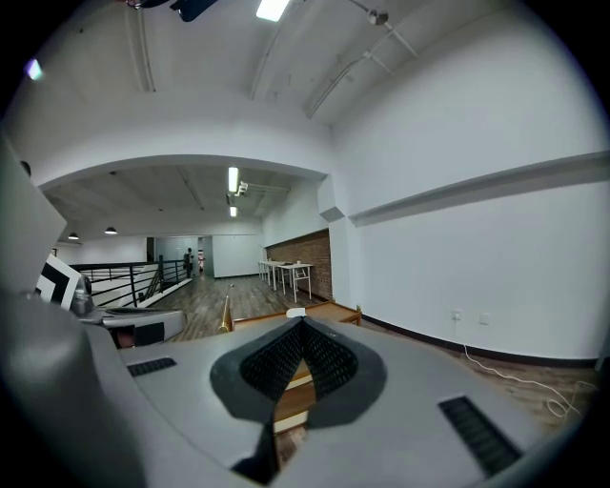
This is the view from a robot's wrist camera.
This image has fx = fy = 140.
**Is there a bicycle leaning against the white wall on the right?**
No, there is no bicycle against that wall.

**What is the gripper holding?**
The gripper doesn't appear to be holding anything.

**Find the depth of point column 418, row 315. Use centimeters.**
Around 118 centimetres.

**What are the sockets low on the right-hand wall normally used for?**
They are used to plug in electrical devices so they get power.

